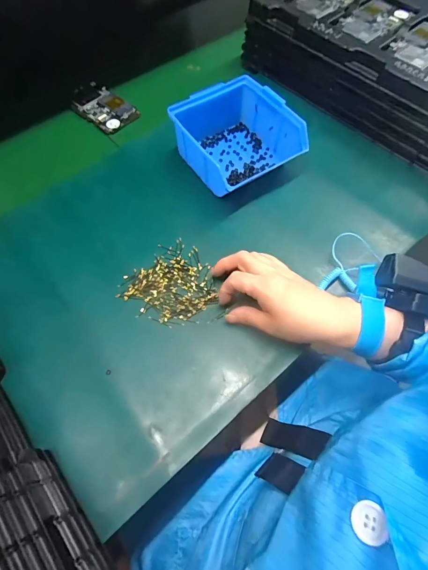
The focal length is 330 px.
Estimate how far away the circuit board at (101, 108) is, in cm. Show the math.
Edges: (75, 90), (127, 125)
True size ≈ 9.7 cm
Size in the image = √((127 − 75)² + (125 − 90)²) = 63 px
Depth = focal length × true size ÷ size in the image = 330 × 9.7 ÷ 63 = 50.8 cm
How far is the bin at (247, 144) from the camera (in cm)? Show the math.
Edges: (182, 158), (285, 102)
True size ≈ 15.1 cm
Size in the image = √((285 − 182)² + (158 − 102)²) = 117 px
Depth = focal length × true size ÷ size in the image = 330 × 15.1 ÷ 117 = 42.6 cm
